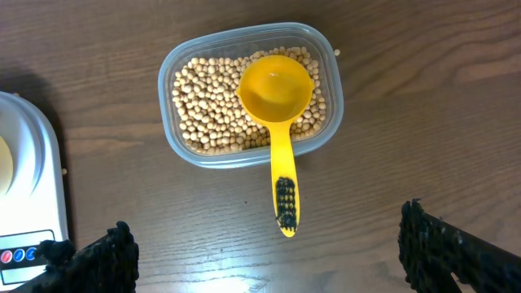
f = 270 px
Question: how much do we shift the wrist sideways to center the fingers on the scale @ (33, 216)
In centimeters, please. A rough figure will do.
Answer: Left: 24 centimeters

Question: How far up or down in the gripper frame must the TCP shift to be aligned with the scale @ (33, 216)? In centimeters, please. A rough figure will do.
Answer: Down: 12 centimeters

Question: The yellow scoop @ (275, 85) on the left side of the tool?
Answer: No

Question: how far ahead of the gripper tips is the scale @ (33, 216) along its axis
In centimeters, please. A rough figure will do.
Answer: 15 centimeters

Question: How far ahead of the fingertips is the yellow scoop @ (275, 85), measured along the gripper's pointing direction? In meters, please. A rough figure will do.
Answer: 0.18 meters

